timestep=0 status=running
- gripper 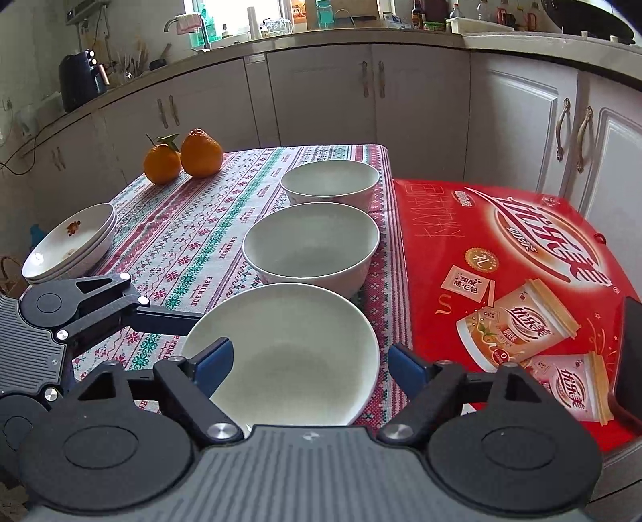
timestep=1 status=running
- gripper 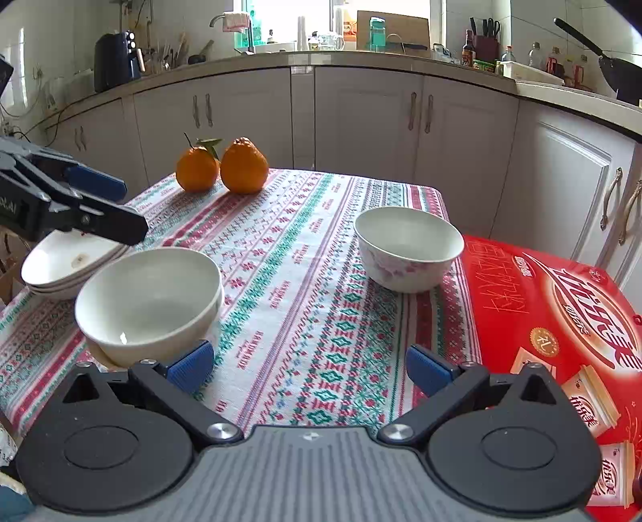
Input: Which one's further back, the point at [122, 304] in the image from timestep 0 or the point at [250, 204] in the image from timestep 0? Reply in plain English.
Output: Looks like the point at [250, 204] in the image from timestep 0.
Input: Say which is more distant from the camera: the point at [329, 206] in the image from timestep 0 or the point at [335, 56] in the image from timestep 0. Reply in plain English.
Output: That would be the point at [335, 56] in the image from timestep 0.
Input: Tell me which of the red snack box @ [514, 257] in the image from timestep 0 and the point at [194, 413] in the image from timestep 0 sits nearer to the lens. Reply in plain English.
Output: The point at [194, 413] in the image from timestep 0, by the look of it.
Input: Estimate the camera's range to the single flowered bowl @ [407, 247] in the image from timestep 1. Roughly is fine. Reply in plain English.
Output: 32 cm, roughly.
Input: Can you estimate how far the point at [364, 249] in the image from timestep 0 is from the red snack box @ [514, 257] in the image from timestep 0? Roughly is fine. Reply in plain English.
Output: Somewhere around 19 cm.
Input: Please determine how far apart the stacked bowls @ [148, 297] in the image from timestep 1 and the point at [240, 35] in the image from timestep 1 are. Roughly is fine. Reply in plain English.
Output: 159 cm or so.
